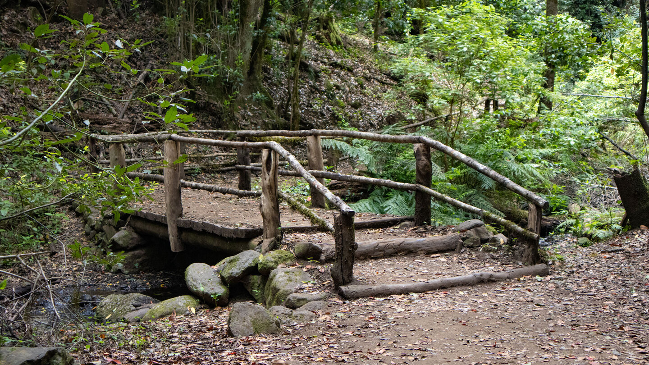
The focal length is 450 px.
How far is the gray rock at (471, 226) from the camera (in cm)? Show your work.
Edge pixels: (454, 228), (484, 222)
True size: about 35.9 cm
Size in the image = sqrt((484 - 454)^2 + (228 - 222)^2) = 31 px
Distance from the camera = focal length * true size / size in the image = 450 * 35.9 / 31 = 521.1 cm
